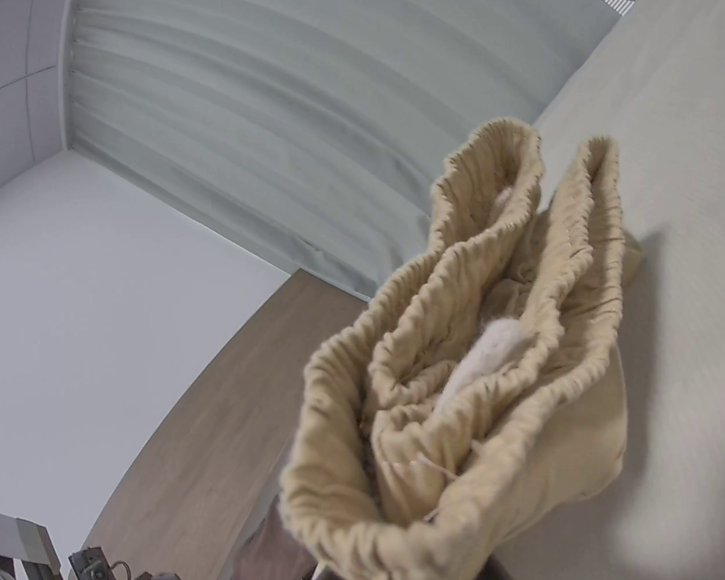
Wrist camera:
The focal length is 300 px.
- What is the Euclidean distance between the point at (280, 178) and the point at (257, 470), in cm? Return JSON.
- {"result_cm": 110}
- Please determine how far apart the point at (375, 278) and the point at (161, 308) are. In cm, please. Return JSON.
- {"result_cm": 92}
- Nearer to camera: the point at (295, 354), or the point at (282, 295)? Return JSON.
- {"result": "point at (295, 354)"}
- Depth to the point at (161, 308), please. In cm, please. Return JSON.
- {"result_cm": 116}
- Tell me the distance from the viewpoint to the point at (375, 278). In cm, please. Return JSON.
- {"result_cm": 135}
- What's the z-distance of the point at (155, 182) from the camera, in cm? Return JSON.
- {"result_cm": 147}
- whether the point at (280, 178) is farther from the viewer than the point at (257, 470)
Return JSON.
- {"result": true}
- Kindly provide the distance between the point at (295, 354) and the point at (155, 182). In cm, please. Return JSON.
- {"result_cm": 125}
